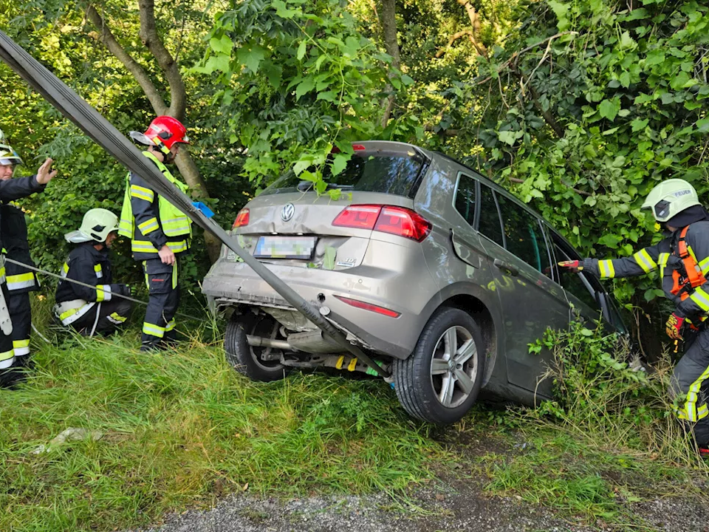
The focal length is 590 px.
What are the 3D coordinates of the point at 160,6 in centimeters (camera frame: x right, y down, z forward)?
(-235, -314, 703)

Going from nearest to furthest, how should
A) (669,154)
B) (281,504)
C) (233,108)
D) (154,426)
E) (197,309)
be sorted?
1. (281,504)
2. (154,426)
3. (233,108)
4. (669,154)
5. (197,309)

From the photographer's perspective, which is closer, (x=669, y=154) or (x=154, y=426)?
(x=154, y=426)

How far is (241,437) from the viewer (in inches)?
130

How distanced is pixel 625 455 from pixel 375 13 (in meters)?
9.00

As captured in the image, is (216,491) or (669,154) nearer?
(216,491)

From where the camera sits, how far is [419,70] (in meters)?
9.51

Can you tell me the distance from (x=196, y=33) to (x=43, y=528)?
6249 millimetres

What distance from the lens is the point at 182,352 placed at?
475 centimetres

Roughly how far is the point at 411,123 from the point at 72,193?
381 centimetres

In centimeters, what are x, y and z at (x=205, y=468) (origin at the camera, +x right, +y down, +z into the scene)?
(-77, 104, 300)

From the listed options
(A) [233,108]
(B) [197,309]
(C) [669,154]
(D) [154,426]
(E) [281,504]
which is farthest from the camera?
(B) [197,309]

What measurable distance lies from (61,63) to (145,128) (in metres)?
1.38

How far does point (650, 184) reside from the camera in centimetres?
486

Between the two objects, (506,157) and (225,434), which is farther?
(506,157)

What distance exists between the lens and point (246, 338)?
3.73 metres

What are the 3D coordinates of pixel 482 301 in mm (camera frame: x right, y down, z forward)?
(738, 207, 3438)

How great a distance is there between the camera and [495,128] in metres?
5.44

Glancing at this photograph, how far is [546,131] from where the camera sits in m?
5.65

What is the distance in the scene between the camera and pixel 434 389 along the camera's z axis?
3.22 m

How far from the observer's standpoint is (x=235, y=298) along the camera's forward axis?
3.24m

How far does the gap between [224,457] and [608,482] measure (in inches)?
83.8

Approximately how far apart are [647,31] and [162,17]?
5331mm
